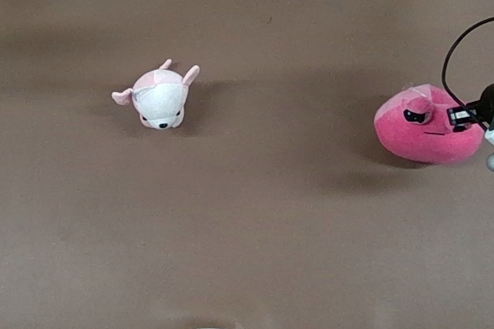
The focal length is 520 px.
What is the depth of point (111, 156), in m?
1.090
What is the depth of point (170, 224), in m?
1.043
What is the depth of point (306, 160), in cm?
107.9
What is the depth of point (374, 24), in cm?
118.6
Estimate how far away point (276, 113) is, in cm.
111.7
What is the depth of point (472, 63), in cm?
115.1
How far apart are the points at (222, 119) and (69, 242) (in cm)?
39.4
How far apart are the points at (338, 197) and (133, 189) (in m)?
0.415
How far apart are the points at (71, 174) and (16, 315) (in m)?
0.279
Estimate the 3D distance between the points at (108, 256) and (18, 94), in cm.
40.2
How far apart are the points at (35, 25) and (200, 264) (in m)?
0.646
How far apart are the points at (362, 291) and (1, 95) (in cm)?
84.0
